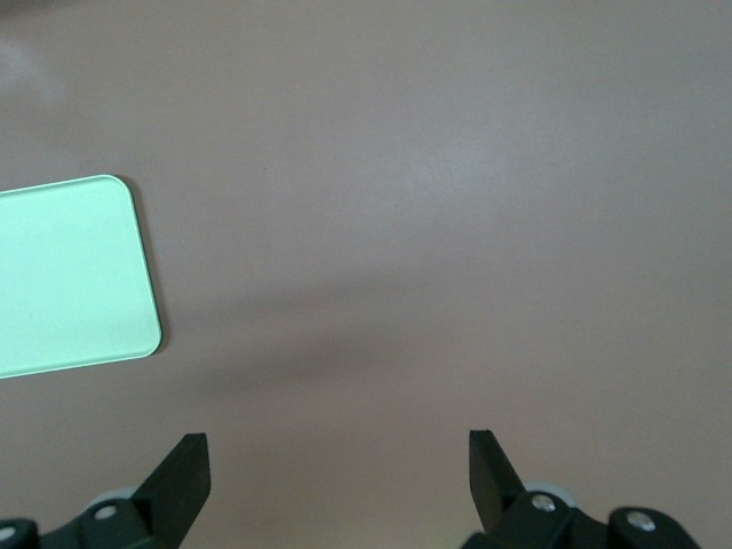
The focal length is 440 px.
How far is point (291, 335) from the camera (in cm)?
64.2
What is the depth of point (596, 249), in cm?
61.2
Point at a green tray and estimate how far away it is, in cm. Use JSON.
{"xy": [77, 302], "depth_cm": 64.2}
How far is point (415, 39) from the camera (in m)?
0.59
